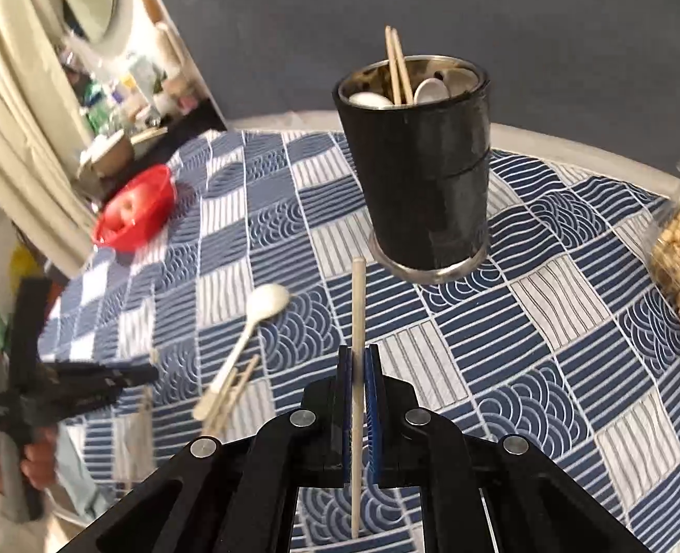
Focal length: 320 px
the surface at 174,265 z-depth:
392 mm.
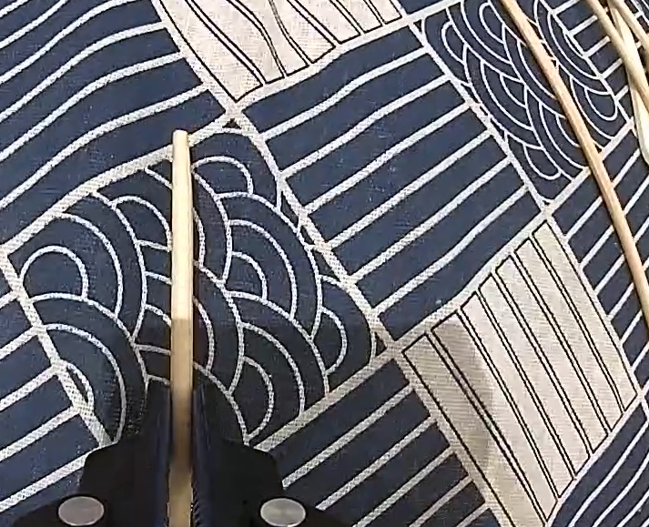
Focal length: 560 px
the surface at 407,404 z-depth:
145 mm.
